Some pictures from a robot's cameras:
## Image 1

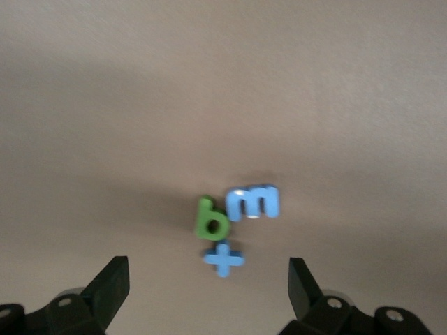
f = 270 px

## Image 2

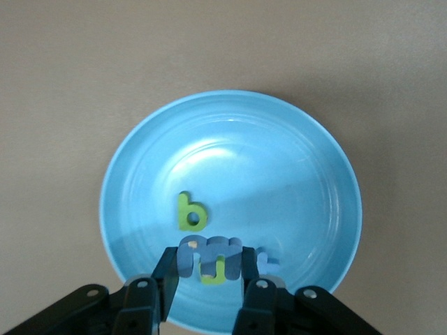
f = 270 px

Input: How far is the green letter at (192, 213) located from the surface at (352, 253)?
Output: 5.1 inches
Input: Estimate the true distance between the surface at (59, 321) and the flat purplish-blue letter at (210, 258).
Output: 2.9 inches
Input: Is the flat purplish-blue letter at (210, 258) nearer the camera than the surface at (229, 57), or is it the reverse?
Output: the flat purplish-blue letter at (210, 258)
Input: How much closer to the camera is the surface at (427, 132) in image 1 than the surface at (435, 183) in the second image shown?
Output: 1.2 inches
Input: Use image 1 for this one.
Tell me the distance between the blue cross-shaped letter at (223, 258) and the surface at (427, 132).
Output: 6.8 inches
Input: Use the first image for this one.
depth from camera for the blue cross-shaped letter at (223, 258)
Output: 8.1 inches
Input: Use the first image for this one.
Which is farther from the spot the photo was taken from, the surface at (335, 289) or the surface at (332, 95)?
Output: the surface at (335, 289)
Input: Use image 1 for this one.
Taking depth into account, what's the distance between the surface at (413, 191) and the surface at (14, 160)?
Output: 11.4 inches
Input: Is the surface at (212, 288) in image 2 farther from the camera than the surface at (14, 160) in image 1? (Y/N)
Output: Y
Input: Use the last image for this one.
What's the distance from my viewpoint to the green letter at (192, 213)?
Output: 9.0 inches
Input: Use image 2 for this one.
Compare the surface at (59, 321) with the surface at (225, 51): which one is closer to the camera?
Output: the surface at (59, 321)
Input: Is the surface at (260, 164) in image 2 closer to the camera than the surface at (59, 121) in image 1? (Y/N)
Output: N
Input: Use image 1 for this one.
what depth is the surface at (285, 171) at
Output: 7.7 inches
